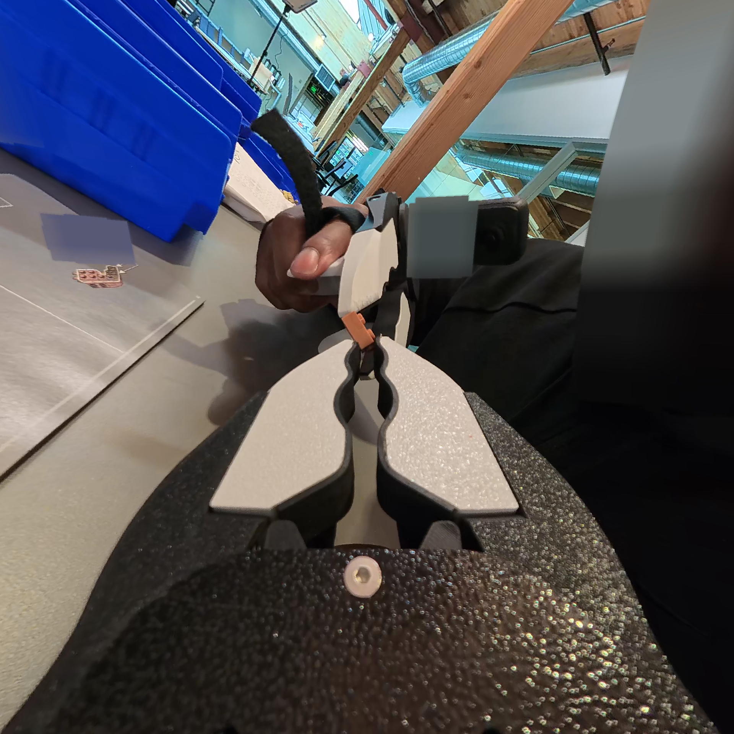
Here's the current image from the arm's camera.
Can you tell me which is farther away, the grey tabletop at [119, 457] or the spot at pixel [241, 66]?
the spot at pixel [241, 66]

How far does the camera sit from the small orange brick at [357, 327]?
0.134 m

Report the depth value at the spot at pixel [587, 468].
0.217 m

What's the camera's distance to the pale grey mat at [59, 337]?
0.146 m

